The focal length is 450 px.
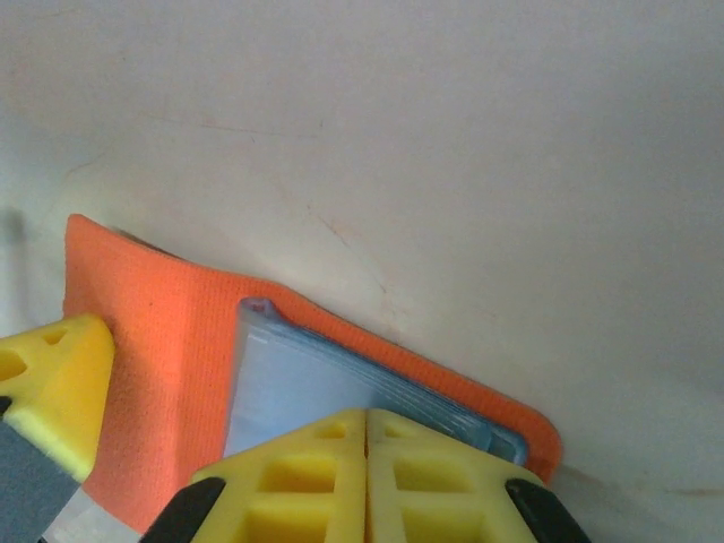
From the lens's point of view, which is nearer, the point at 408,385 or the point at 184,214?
the point at 408,385

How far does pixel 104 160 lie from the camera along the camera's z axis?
141mm

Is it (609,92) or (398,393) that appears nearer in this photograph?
(609,92)

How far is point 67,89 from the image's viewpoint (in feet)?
0.468

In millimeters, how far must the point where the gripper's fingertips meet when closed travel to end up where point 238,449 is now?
41

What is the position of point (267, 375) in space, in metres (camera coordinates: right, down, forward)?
(-0.022, 0.024, 0.105)

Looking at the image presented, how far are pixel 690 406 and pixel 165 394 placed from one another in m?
0.122

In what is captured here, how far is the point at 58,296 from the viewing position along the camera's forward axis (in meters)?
0.186

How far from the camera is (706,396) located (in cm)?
6.6

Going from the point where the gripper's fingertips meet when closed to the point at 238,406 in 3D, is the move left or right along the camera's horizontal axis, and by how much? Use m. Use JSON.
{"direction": "left", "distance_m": 0.032}

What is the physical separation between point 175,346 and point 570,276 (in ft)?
0.324

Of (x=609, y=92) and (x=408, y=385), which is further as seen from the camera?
(x=408, y=385)

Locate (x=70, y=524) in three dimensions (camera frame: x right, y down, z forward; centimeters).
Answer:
(-16.5, 14.4, 25.1)

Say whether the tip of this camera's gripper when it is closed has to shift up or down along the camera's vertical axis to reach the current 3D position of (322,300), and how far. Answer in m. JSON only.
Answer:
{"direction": "up", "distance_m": 0.027}

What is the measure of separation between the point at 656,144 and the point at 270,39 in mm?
76

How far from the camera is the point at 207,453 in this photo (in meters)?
0.123

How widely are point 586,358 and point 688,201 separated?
0.029 m

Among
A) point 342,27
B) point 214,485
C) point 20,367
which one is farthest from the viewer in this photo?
point 20,367

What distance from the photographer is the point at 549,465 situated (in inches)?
3.20

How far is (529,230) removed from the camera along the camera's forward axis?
2.94 inches

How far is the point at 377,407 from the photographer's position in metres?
0.093

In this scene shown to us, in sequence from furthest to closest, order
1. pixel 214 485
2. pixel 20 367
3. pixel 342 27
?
pixel 20 367, pixel 342 27, pixel 214 485

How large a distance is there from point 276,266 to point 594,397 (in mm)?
73

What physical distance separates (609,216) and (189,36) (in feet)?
0.332

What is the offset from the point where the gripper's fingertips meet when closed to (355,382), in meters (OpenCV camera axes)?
(-0.002, -0.010, 0.001)

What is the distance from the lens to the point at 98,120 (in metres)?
0.137

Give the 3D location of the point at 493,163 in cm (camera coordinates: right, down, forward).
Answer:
(2.3, -1.8, 7.5)
